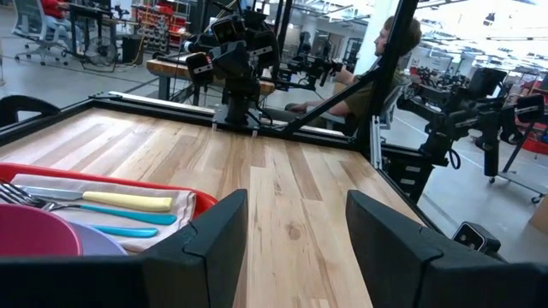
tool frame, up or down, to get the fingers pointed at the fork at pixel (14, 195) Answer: Down
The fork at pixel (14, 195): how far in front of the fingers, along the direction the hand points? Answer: Approx. 19.0 centimeters
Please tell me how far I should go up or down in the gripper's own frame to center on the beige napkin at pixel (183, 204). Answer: Down by 13.2 centimeters
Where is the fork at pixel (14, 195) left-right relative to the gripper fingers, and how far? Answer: Left by 31.8 centimeters
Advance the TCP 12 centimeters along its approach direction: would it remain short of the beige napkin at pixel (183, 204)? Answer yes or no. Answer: Yes
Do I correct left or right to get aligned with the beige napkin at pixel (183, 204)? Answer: Left
